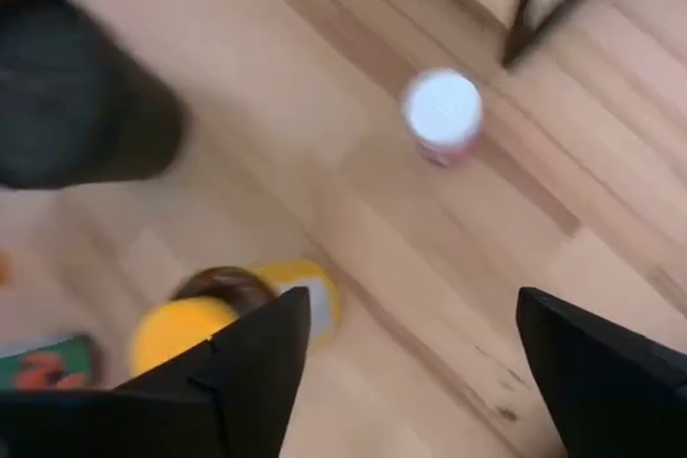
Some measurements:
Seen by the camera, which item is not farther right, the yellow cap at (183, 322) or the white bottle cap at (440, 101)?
The yellow cap
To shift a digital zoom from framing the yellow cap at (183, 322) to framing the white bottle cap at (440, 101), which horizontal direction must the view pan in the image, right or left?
Right
